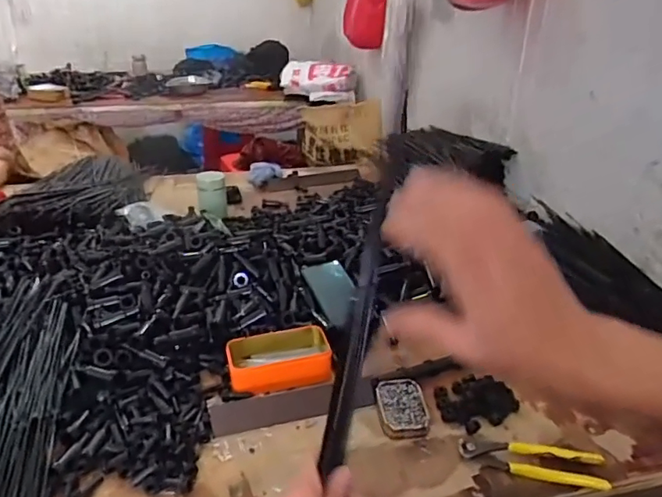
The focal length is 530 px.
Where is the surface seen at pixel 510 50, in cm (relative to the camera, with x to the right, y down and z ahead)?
(40.6, -44.7, 119.9)

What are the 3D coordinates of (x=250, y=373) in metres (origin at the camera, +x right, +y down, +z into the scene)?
(-0.110, 0.172, 0.727)

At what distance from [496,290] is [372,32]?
194.7 centimetres

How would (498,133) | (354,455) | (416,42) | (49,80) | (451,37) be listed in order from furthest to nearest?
(49,80) > (416,42) > (451,37) > (498,133) > (354,455)

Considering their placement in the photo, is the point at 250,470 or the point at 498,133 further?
the point at 498,133

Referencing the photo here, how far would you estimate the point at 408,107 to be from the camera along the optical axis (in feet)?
5.878

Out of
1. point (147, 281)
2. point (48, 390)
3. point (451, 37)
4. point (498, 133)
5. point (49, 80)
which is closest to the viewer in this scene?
point (48, 390)

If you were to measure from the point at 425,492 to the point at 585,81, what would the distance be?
80.0cm

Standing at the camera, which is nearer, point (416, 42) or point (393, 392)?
point (393, 392)

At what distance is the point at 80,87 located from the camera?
2.299m

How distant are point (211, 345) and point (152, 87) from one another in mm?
1808

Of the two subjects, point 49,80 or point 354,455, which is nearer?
point 354,455

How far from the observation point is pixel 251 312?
2.594 ft

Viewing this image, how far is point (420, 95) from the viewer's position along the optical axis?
5.572ft

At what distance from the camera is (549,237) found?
0.948m

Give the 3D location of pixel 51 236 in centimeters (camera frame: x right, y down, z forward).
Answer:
(-53.4, -2.3, 101.4)

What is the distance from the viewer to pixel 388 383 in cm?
72.2

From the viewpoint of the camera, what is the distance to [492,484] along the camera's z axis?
60.6 centimetres

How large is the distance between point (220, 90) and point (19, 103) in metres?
0.830

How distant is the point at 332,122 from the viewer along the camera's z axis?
6.938ft

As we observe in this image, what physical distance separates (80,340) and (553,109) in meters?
0.973

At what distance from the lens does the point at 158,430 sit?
0.650 metres

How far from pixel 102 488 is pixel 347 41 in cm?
199.3
